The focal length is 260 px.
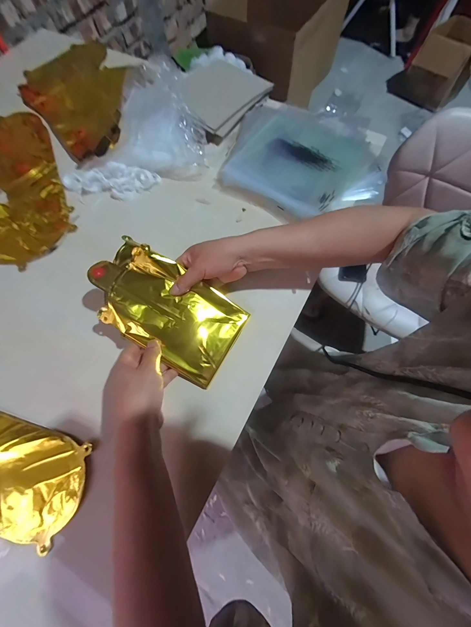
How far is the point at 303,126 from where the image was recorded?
0.518m

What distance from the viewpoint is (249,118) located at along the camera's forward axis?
558mm

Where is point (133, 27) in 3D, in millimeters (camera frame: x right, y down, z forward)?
(-401, -1121, 1006)

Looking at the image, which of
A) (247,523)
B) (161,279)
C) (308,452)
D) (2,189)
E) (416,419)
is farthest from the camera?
(2,189)

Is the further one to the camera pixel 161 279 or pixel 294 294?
pixel 294 294

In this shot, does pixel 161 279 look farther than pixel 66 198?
No

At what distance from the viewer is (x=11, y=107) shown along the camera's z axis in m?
0.603

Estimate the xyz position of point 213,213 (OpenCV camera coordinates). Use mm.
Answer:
(-43, -190, 487)

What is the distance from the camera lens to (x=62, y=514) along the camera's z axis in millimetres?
315

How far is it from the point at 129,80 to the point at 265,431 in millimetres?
756

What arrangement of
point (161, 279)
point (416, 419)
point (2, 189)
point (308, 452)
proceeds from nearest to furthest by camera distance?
point (416, 419) → point (308, 452) → point (161, 279) → point (2, 189)

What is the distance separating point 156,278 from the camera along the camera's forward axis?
1.223 ft

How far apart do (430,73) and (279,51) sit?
1.015 metres

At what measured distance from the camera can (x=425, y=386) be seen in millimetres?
246

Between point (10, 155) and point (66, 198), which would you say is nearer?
point (66, 198)

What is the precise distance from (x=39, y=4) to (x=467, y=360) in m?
1.328

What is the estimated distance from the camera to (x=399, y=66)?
74.38 inches

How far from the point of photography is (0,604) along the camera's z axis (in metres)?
0.327

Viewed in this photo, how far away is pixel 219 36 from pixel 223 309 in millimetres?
1628

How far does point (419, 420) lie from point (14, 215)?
698 millimetres

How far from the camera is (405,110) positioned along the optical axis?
1742 mm

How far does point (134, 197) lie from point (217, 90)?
0.391 metres

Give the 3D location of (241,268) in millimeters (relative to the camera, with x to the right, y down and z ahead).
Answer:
(8, -62, 358)
